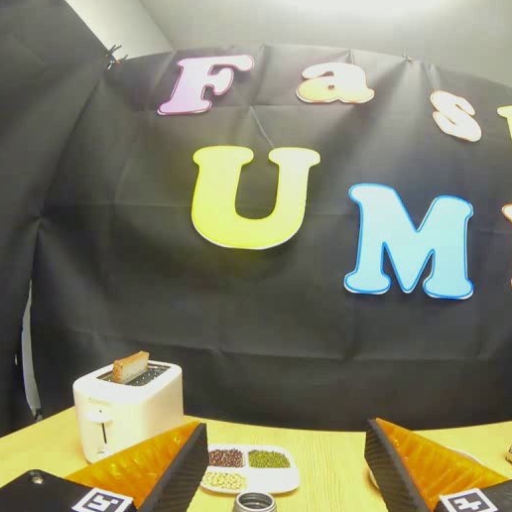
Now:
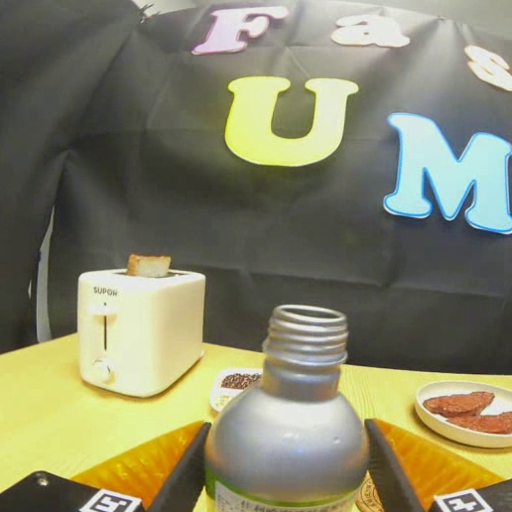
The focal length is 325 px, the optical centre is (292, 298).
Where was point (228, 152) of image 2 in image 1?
[195, 233]
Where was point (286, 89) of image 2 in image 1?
[249, 162]
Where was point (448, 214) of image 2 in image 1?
[407, 287]
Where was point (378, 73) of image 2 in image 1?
[341, 137]
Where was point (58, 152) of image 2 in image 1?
[30, 221]
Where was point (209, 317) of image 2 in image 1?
[188, 395]
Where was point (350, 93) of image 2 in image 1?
[312, 165]
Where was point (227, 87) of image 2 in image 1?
[192, 158]
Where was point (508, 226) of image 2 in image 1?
[465, 291]
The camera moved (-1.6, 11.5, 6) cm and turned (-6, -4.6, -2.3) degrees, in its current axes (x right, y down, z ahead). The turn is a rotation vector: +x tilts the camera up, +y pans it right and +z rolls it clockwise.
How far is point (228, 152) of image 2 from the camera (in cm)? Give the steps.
In image 1: (195, 233)
Lens distortion: too large to triangulate
Depth ≈ 64.2 cm
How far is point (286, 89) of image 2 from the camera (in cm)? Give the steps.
In image 1: (249, 162)
Lens distortion: too large to triangulate
Depth ≈ 62.7 cm
